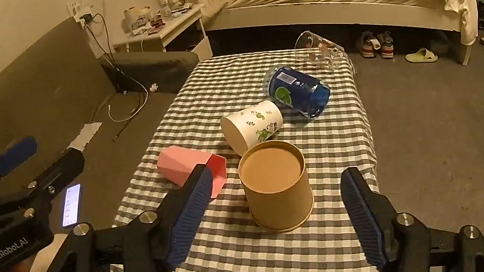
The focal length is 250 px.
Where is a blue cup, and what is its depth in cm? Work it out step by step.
Location: (289, 87)
Edge pixels: (265, 75), (326, 104)
Apparent size = √((326 − 265)² + (104 − 75)²) = 68 px
Actual size ≈ 12.0 cm
Depth = focal length × actual size / apparent size = 250 × 12.0 / 68 = 44.1 cm
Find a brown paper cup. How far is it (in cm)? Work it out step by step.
Location: (273, 177)
Edge pixels: (245, 196), (307, 176)
Apparent size = √((307 − 245)² + (196 − 176)²) = 65 px
Actual size ≈ 7.0 cm
Depth = focal length × actual size / apparent size = 250 × 7.0 / 65 = 26.9 cm
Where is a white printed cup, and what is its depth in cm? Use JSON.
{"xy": [249, 126], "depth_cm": 35.2}
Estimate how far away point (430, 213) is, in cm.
70.1
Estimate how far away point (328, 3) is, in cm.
132.8
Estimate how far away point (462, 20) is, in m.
1.14
